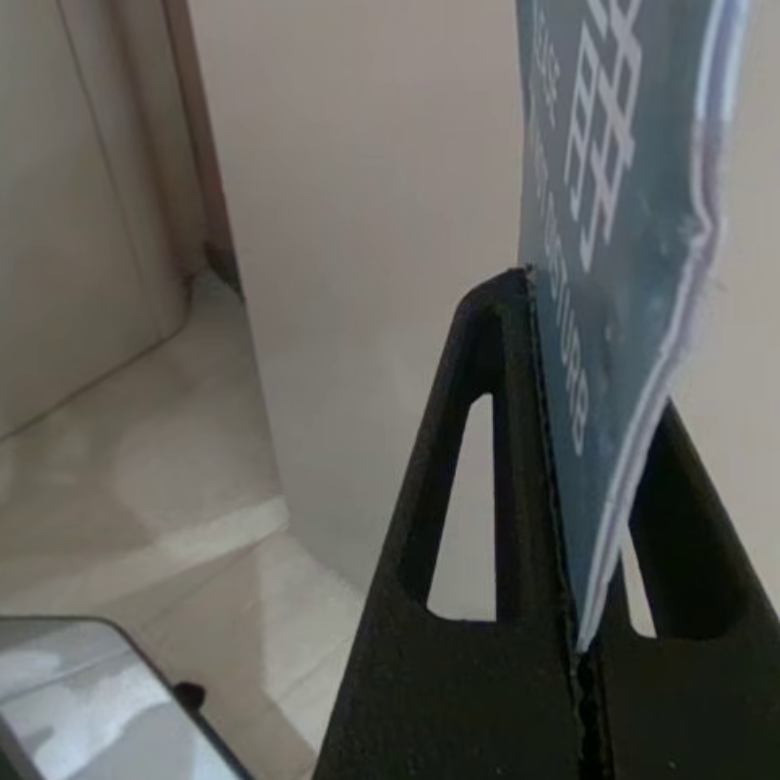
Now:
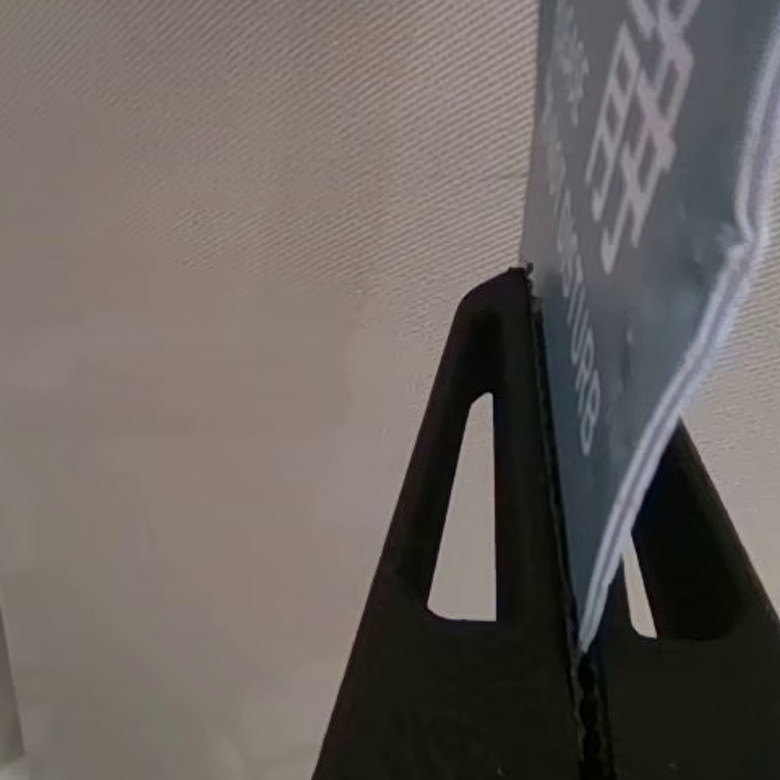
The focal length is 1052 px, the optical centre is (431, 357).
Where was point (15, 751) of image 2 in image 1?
[279, 490]
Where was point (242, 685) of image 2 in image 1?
[382, 276]
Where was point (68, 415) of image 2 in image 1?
out of view
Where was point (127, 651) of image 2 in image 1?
[309, 269]
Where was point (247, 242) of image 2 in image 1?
out of view
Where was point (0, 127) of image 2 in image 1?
out of view
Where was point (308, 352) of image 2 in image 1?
out of view
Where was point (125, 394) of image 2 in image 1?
out of view
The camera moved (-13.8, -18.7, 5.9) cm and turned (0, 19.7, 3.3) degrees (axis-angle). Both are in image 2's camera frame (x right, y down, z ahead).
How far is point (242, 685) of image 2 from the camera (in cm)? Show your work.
Same point in image 1: (382, 276)
Lens distortion: small
With the camera's turn undone = (382, 276) rotated by (0, -19.7, -3.3) degrees = (-7, 284)
Shift in y = 284 - 685 = -401 px
Pixels from centre = 284 - 357 = -73 px
Depth = (focal length × move down - pixels from centre × move ahead) / shift = (1052 × (-18.7) - (-73) × 5.9) / (-401) = (-19672.4 - (-430.7)) / (-401) = -19241.7 / (-401) = 48.0 cm
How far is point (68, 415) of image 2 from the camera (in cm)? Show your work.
Same point in image 1: out of view, so can't triangulate
Estimated depth ≈ 39.1 cm
